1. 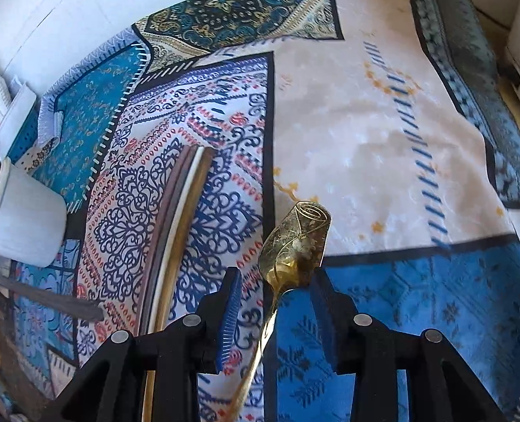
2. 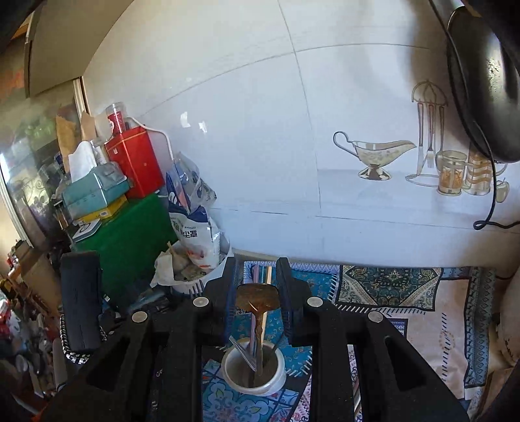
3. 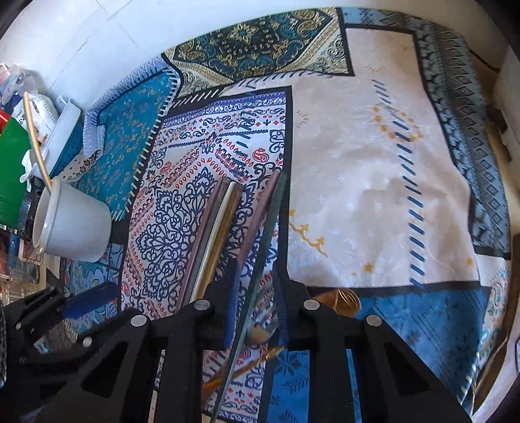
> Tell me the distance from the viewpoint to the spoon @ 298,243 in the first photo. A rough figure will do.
0.11 metres
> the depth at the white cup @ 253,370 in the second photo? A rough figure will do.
0.25 metres
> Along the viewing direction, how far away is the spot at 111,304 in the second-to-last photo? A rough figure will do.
0.39 metres
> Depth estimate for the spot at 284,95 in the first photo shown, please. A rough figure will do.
0.17 metres
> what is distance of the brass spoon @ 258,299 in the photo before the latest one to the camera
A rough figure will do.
0.11 metres
